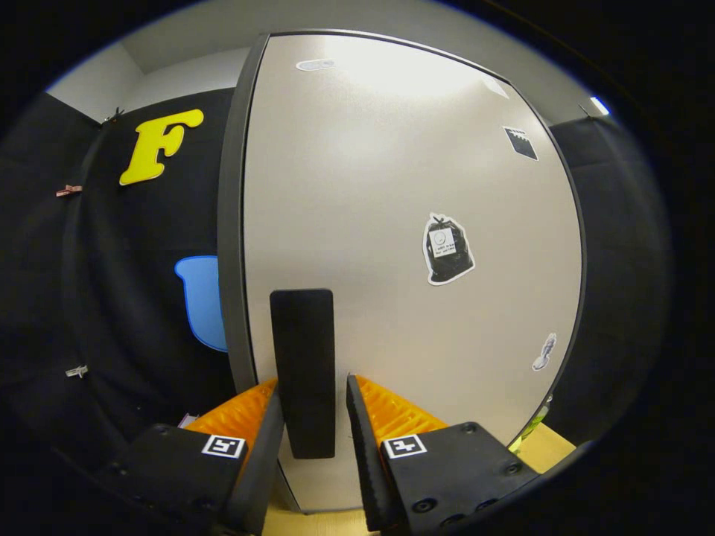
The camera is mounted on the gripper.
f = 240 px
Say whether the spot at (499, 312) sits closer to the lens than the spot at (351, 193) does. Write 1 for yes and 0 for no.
0

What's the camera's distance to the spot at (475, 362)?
175 mm

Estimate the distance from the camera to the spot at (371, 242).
154 mm

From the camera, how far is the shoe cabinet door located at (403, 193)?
157 mm

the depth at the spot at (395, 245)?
156 mm

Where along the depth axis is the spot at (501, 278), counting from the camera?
175 mm

